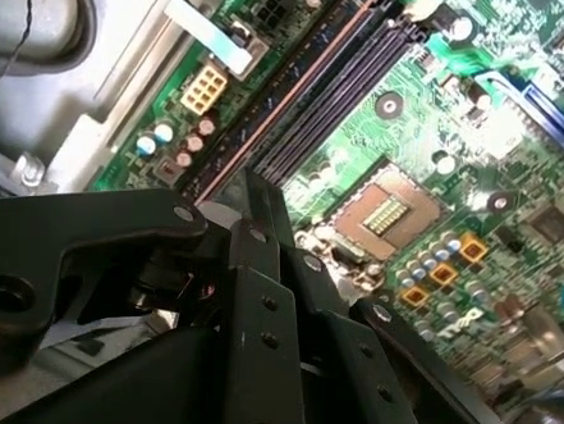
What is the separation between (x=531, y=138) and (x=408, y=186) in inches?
2.18

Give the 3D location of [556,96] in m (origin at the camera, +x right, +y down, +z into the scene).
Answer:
(0.115, -0.048, 0.223)

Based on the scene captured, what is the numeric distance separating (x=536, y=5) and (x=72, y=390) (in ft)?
0.698

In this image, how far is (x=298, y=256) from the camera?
0.423 ft

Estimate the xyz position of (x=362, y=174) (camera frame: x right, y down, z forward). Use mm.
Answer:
(36, -17, 236)

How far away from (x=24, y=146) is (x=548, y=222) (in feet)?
0.830

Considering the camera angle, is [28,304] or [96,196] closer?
[28,304]

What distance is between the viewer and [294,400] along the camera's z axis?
72mm

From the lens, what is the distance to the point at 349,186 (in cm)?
23.9

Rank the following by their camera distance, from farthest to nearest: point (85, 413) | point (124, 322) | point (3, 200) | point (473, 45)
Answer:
point (473, 45) → point (124, 322) → point (3, 200) → point (85, 413)

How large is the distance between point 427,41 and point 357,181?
0.216ft

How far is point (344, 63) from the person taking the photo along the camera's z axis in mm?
204

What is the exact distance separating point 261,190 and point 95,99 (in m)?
0.116

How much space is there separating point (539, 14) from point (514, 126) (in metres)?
0.046

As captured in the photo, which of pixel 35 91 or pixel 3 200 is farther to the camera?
pixel 35 91

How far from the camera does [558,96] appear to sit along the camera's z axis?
22.3 cm

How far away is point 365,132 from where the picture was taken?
0.740 feet

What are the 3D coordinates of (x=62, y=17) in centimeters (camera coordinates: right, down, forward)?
(-9.2, -8.2, 20.4)

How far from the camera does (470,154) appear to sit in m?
0.234

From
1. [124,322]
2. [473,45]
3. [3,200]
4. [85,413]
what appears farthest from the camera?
[473,45]

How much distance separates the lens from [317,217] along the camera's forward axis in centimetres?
24.6

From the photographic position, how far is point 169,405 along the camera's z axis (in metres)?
0.069

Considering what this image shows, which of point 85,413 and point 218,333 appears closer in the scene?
point 85,413
